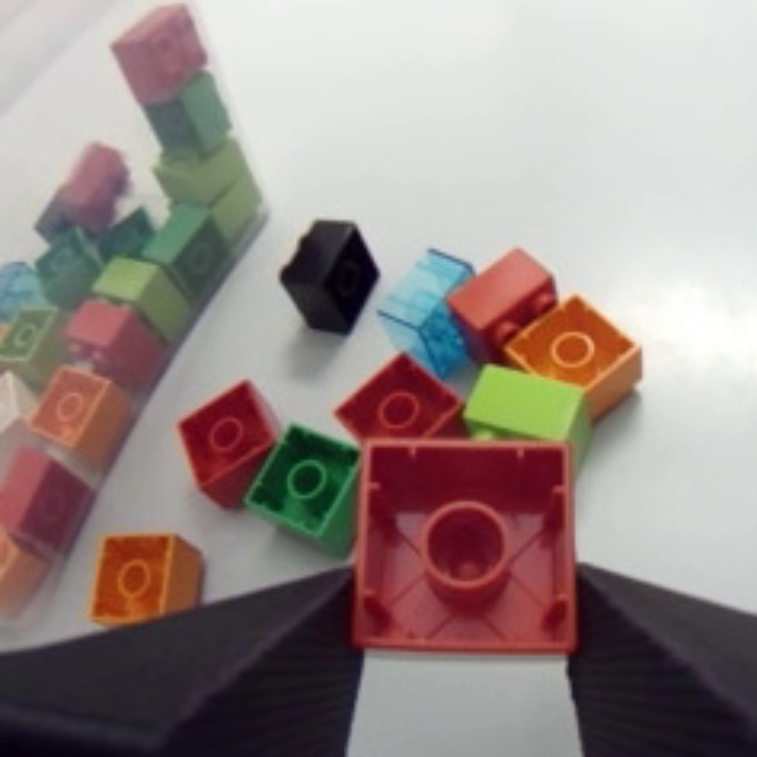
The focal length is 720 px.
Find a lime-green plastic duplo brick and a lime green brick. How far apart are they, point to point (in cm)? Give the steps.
Lime-green plastic duplo brick: pixel (525, 407), depth: about 20.7 cm
Lime green brick: pixel (33, 336), depth: about 21.9 cm
Offset across the image: about 16.8 cm
Depth offset = 21.9 - 20.7 = 1.2 cm
Distance = sqrt(offset across the image^2 + depth offset^2) = sqrt(16.8^2 + 1.2^2) = 16.8 cm
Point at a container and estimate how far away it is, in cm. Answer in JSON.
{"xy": [20, 113], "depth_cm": 18.5}
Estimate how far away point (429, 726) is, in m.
0.194
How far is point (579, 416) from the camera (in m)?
0.209
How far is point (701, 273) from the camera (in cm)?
25.6
